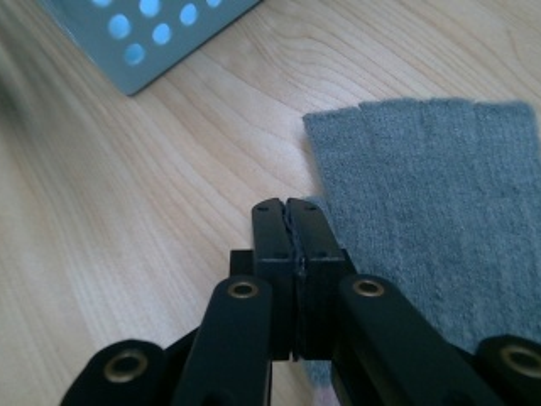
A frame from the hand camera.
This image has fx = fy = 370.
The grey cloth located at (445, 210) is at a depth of 14.7 cm.
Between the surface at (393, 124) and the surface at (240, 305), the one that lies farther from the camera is the surface at (393, 124).
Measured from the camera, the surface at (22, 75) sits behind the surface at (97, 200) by 2.7 cm.
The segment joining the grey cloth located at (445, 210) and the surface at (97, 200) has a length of 14.5 cm.
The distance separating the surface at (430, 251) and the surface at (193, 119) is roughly 11.5 cm.
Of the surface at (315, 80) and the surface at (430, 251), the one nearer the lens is the surface at (430, 251).
